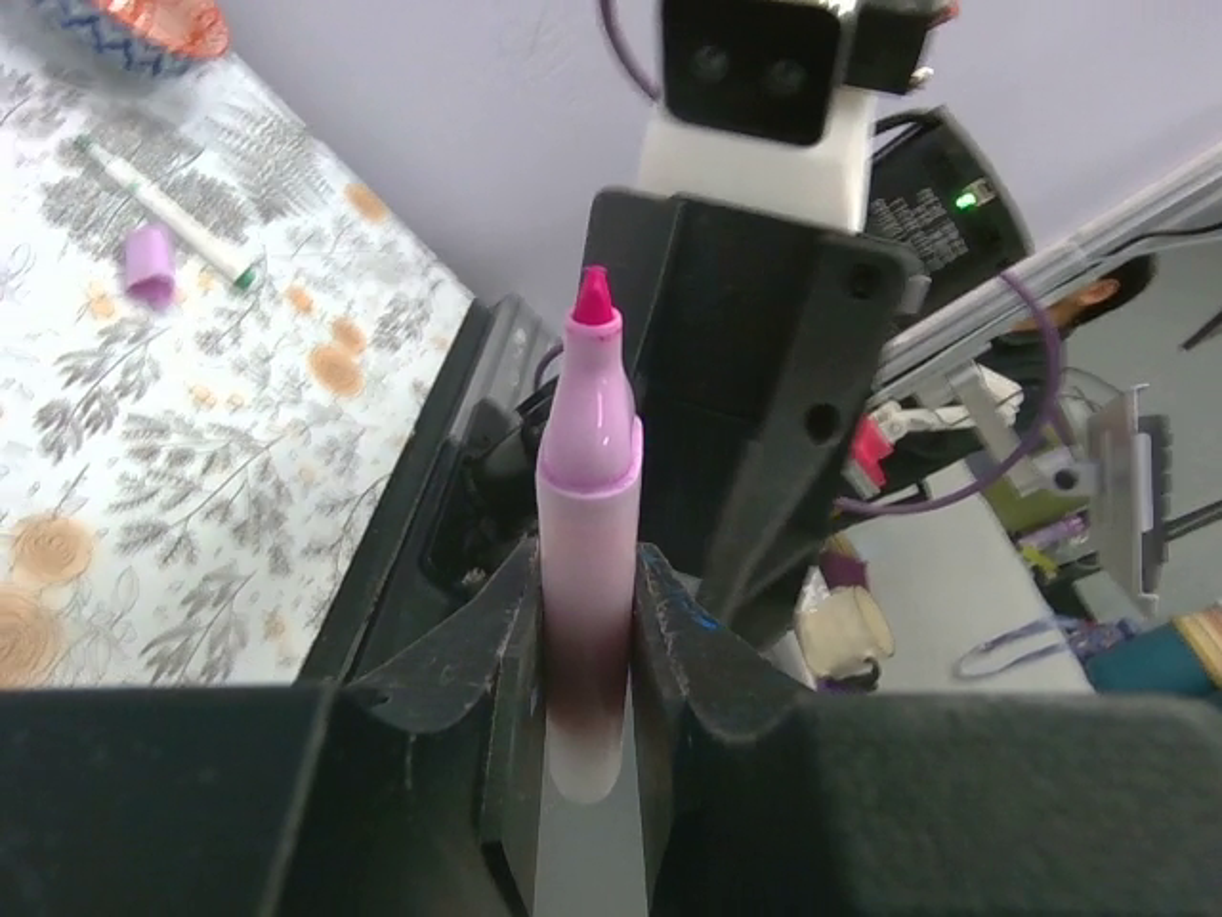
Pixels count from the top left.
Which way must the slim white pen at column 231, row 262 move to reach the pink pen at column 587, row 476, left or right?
Right.

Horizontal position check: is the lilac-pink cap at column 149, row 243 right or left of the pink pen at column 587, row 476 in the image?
Left.

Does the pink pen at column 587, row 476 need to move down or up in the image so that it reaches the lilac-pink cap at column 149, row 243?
Up.

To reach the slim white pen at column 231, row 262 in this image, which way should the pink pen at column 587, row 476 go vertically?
Up.

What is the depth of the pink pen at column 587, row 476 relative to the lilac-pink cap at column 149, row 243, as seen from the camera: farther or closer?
Closer.

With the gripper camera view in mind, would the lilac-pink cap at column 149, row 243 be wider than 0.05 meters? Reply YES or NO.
NO.

